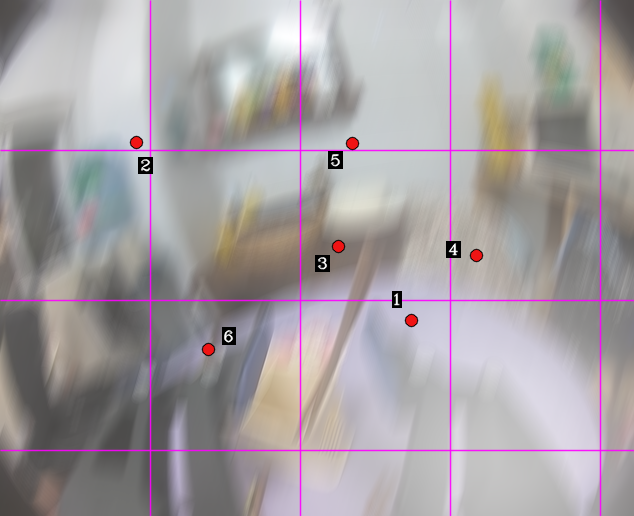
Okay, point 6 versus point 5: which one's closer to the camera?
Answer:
point 6
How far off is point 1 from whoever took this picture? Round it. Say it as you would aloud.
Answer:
forty-two centimetres
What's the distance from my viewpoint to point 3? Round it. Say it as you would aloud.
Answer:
seventy-three centimetres
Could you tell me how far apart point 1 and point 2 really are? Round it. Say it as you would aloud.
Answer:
one hundred thirteen centimetres
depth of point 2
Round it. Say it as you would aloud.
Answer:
seventy-one centimetres
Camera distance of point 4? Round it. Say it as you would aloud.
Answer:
sixty-four centimetres
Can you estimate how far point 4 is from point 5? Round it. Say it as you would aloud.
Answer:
seventy-one centimetres
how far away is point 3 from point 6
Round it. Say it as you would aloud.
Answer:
fifty-five centimetres
